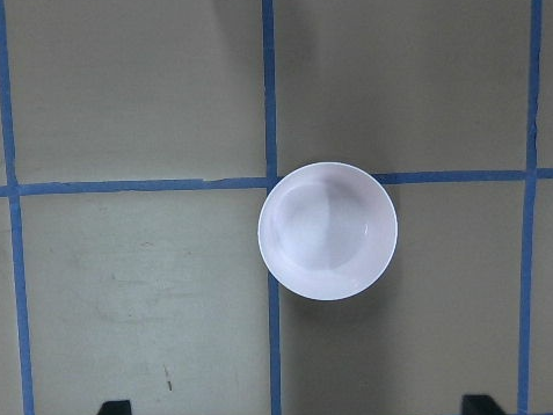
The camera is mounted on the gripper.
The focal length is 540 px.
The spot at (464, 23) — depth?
around 490 millimeters
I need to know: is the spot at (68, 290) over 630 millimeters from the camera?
no
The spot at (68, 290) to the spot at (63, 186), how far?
around 99 millimeters
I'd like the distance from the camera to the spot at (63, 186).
around 488 millimeters
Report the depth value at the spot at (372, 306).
around 512 millimeters
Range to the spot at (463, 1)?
around 488 millimeters
